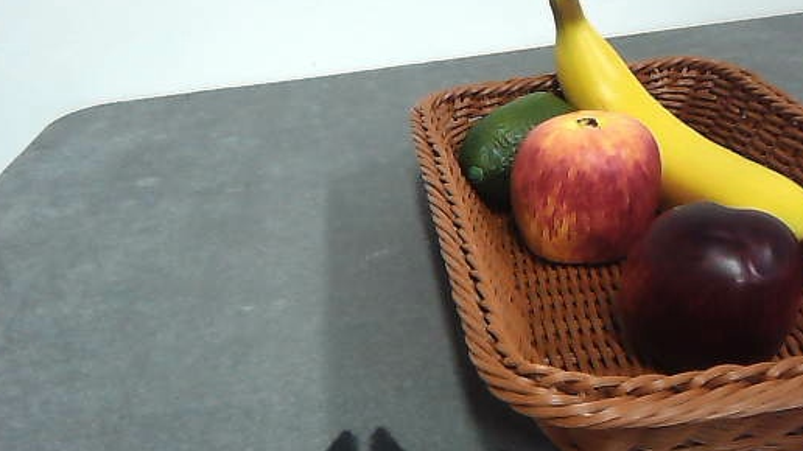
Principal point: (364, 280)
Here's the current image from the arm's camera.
Query: Measured from the camera, what are the coordinates of the apple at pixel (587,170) along x right, y up, z backward? Please use mm.
Result: (98, 49, -314)
Query: Compute the position of the banana relative to the camera in mm. Axis convention: x right, y up, z backward.
Result: (161, 53, -340)
